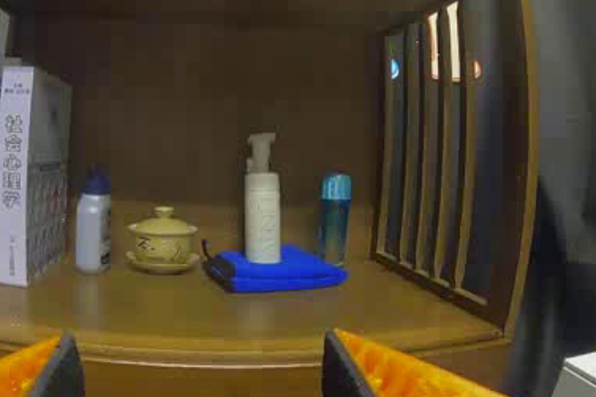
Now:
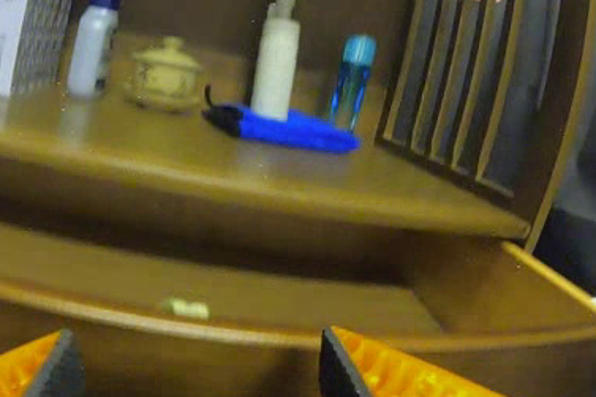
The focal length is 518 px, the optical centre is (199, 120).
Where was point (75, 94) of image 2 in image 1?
[84, 270]
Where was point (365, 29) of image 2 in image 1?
[340, 163]
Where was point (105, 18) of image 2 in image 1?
[99, 203]
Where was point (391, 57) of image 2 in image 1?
[371, 178]
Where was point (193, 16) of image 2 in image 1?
[180, 170]
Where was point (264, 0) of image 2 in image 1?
[242, 154]
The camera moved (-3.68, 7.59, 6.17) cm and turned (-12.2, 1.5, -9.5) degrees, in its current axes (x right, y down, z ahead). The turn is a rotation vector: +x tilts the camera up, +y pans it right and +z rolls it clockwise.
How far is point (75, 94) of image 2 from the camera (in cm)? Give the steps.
Same point in image 1: (84, 270)
Lens distortion: too large to triangulate
Estimated depth ≈ 50.9 cm
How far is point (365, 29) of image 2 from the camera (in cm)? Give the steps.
Same point in image 1: (340, 163)
Lens distortion: too large to triangulate
Estimated depth ≈ 65.8 cm
